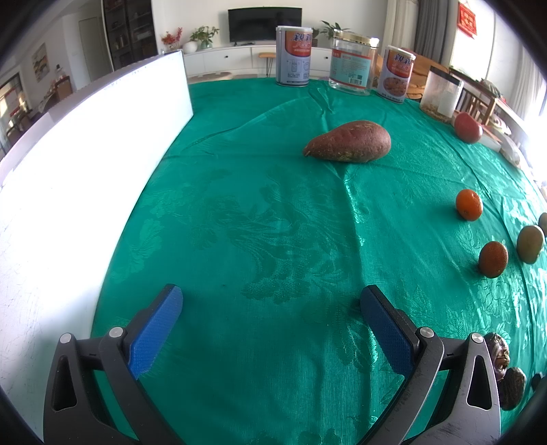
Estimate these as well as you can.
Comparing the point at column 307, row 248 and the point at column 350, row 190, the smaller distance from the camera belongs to the point at column 307, row 248.
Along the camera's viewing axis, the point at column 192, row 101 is 29.1 centimetres out.
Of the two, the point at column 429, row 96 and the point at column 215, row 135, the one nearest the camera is the point at column 215, row 135.
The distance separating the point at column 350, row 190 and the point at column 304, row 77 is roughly 28.8 centimetres.
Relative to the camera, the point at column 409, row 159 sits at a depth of 19.8 centimetres.
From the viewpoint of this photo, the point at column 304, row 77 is 31.6 centimetres away.
